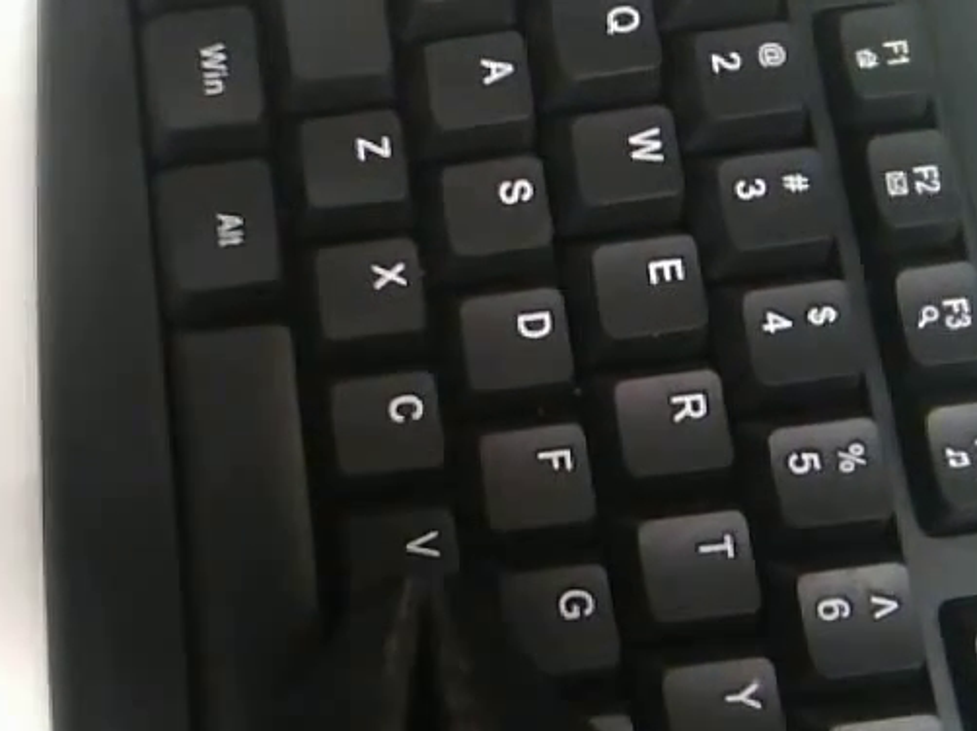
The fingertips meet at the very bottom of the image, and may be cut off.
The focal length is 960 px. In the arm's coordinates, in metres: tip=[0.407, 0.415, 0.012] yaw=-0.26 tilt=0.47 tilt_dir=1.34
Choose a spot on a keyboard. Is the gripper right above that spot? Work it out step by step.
Keyboard: at (614, 312)
Spot straight below the gripper: (422, 693)
Error right in the picture ≈ 0.026 m
Error up in the picture ≈ 0.051 m
Picture right, in the arm's axes = (cos(yaw), sin(yaw)) = (cos(-0.26), sin(-0.26)) = (0.966, -0.257)
Picture up, in the arm's axes = (-sin(yaw), cos(yaw)) = (0.257, 0.966)
Move = error right × picture right + error up × picture up = 0.026 × (0.966, -0.257) + 0.051 × (0.257, 0.966) = (0.038, 0.043) m
Goal = tip + move = (0.407, 0.415) + (0.038, 0.043) = (0.445, 0.458) m
Distance to move = √(0.038² + 0.043²) = 0.057 m
Lined up (within 0.02 m)? 0.057 ≥ 0.02, so no
